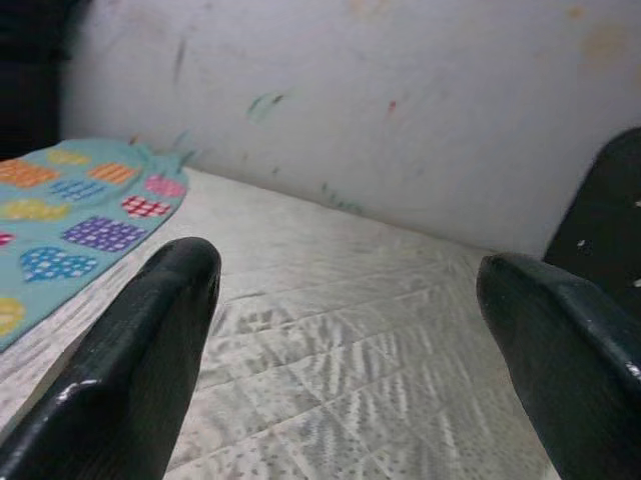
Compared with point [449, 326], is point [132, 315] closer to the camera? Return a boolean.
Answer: true
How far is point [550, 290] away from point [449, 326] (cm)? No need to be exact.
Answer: 91 cm
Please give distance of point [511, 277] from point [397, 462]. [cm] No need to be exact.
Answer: 56 cm
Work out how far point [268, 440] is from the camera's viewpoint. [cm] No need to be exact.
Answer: 53 cm
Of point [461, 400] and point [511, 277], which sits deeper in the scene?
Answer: point [461, 400]
